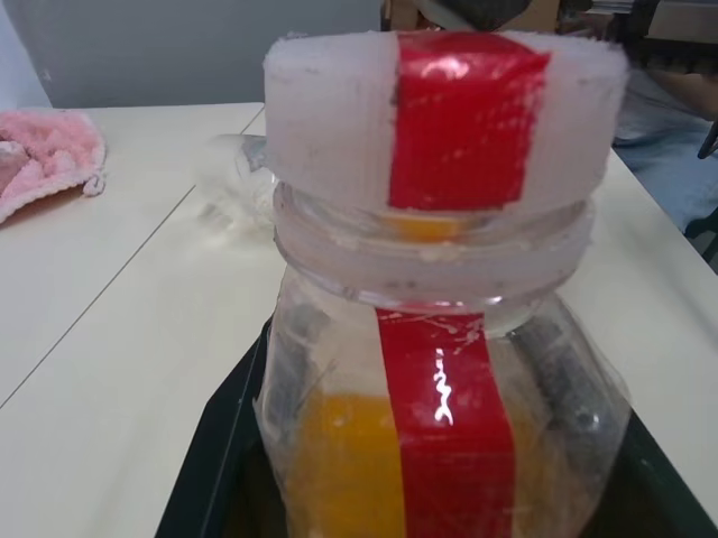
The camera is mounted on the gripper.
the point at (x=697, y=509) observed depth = 6 cm
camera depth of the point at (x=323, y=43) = 7 cm
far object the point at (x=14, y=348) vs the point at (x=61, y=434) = The point at (x=14, y=348)
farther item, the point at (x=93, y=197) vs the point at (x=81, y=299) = The point at (x=93, y=197)
